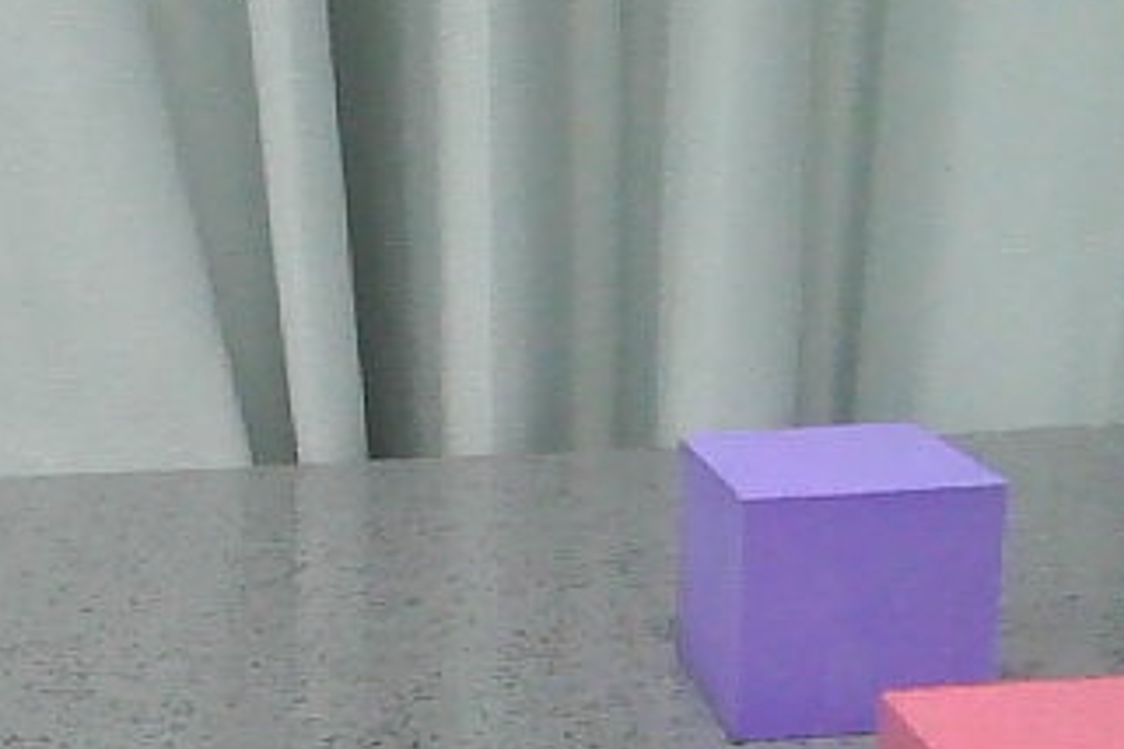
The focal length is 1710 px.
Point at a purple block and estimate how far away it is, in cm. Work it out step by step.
Pixel: (842, 547)
Endpoints: (681, 581), (999, 581)
Apparent span = 999 - 681 = 318 px
Physical span: about 7.8 cm
Depth = focal length * physical span / apparent span = 1710 * 7.8 / 318 = 41.9 cm
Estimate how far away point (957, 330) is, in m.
0.668
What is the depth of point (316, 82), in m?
0.619
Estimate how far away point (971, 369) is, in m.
0.671
